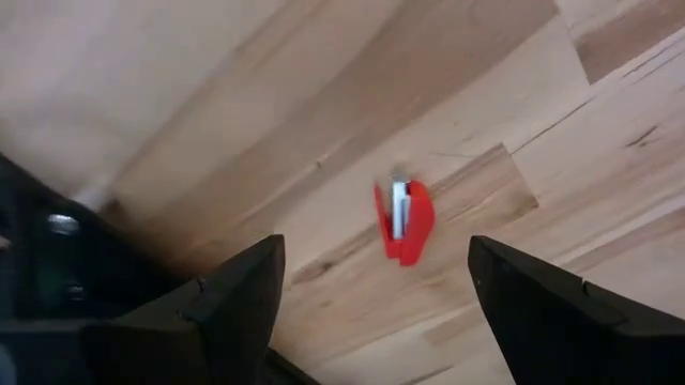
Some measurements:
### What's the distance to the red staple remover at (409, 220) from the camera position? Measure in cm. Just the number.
17.0

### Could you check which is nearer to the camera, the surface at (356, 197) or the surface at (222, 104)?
surface at (222, 104)

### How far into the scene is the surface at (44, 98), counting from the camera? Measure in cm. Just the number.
15.2

